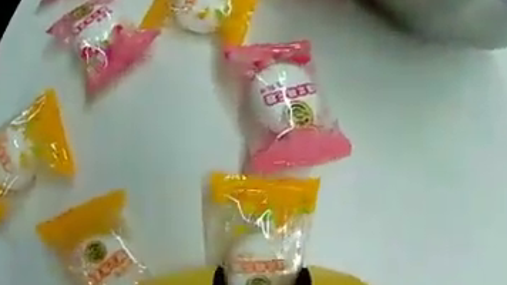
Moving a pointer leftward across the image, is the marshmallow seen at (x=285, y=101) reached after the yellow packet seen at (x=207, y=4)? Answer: no
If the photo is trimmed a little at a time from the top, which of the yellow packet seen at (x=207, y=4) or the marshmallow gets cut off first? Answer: the yellow packet
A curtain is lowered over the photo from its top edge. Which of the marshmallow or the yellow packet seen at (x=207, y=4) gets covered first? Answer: the yellow packet
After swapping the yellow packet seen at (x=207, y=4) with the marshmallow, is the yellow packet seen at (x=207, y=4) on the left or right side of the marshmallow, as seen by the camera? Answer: right
